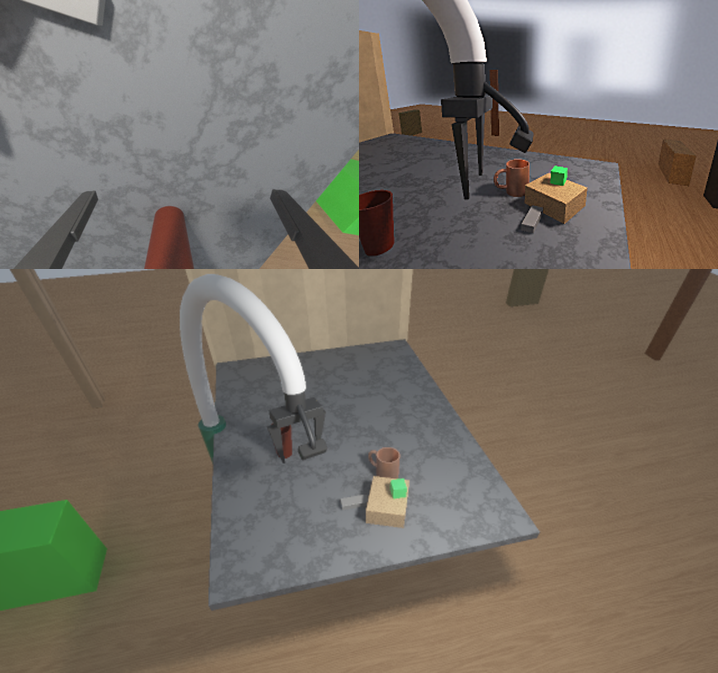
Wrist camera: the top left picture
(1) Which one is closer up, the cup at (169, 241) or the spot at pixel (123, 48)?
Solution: the spot at pixel (123, 48)
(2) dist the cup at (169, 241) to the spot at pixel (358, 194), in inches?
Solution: approximately 39 in
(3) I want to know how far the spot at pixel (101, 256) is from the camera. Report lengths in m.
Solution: approximately 0.37 m
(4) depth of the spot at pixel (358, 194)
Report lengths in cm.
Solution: approximately 84 cm
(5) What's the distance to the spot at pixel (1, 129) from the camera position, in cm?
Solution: approximately 24 cm
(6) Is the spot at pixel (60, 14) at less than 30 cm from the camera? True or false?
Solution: true
